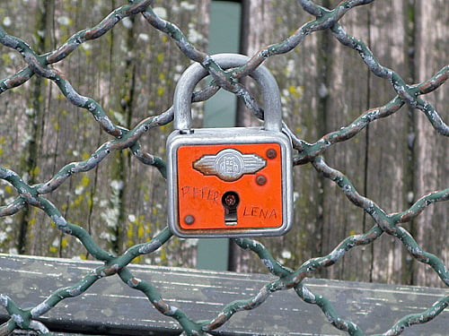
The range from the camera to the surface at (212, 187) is 40.5 cm.
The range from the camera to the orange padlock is 40.4 cm.
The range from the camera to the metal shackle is 41.8 cm.
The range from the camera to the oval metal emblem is 40.4 cm.
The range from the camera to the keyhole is 40.6 cm.
